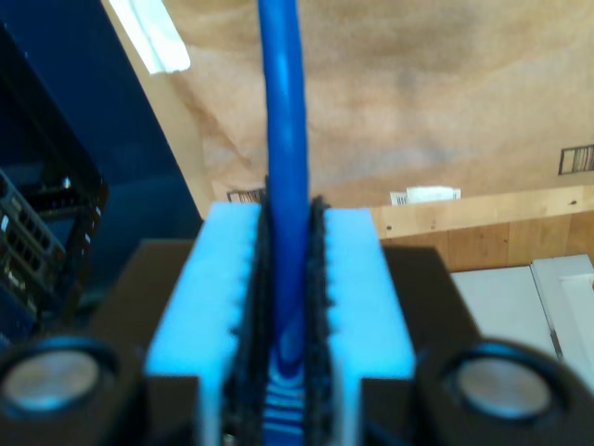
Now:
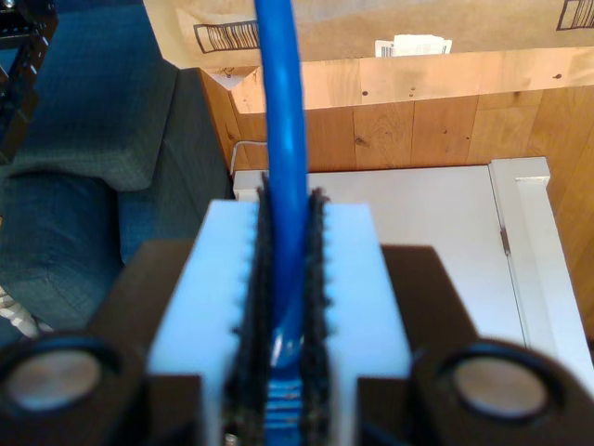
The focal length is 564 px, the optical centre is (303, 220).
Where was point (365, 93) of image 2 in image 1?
[389, 228]
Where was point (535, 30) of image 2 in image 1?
[538, 176]
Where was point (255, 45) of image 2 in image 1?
hidden
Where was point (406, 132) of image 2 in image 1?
[441, 238]
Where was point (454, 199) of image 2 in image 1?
[498, 302]
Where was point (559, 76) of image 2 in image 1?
[574, 202]
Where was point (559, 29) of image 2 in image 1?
[560, 173]
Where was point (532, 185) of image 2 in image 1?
[577, 285]
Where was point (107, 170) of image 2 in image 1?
hidden
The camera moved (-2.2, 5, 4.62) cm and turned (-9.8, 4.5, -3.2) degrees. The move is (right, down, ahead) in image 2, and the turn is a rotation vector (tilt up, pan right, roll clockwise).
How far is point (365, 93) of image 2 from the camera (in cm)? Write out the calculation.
Match in image 1: (389, 228)
Lens distortion: small
Corrected for the turn = (389, 228) rotated by (9.8, -4.5, 3.2) degrees = (347, 135)
Shift in y = 135 - 93 = 42 px
Pixels from centre = 135 - 220 = -85 px
Depth = (focal length * move down - pixels from centre * move ahead) / shift = (564 * 5 - (-85) * 4.62) / 42 = (2820 - (-392.7)) / 42 = 3212.7 / 42 = 76.5 cm
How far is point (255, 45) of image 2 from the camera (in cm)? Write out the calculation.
Match in image 1: hidden, so can't triangulate
Depth by eye ~ 59.6 cm
